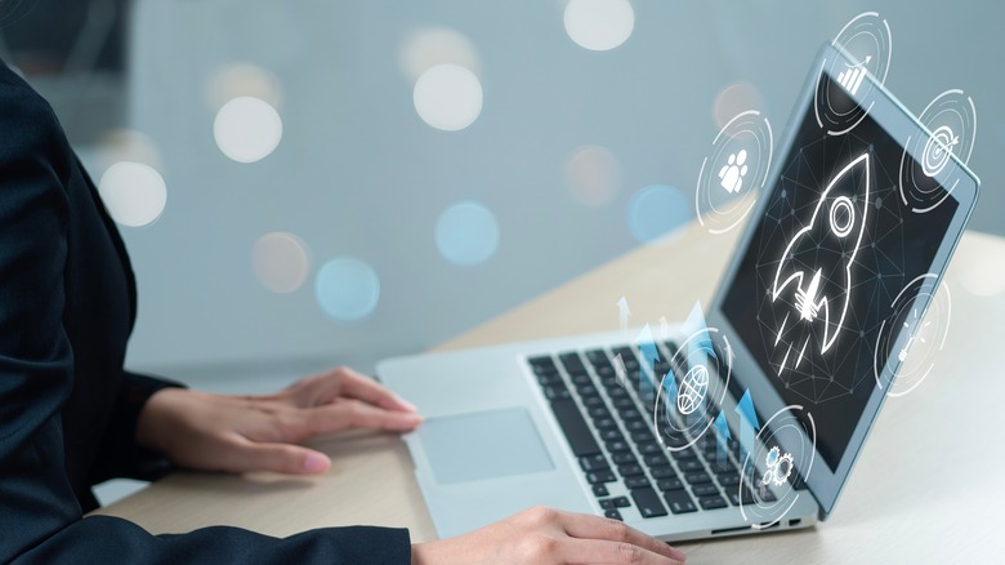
the laptop at (723, 365) end-to-end length ... 0.379 m.
Distance (the laptop keyboard at (630, 437), the laptop at (723, 365)) ... 0.074 m.
